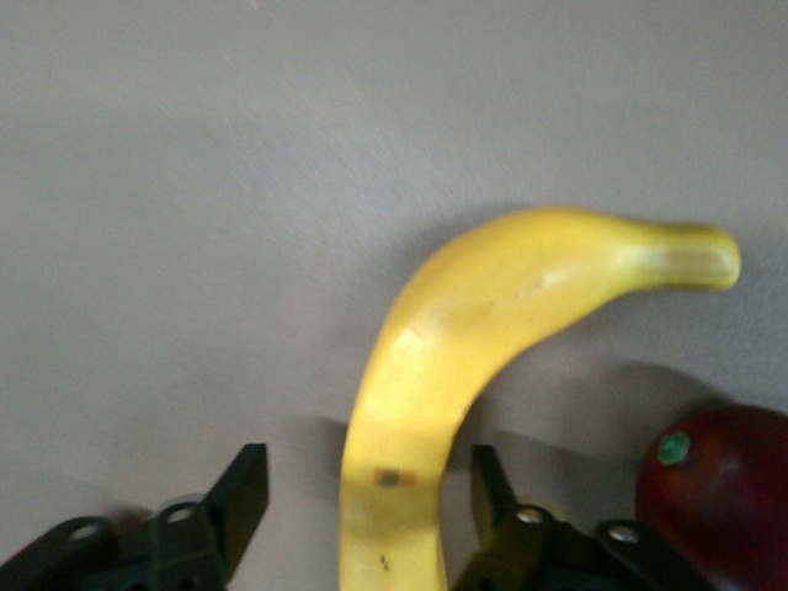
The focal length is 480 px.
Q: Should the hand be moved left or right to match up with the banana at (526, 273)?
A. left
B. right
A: B. right
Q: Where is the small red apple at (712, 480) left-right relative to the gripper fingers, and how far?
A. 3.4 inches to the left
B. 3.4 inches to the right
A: B. 3.4 inches to the right
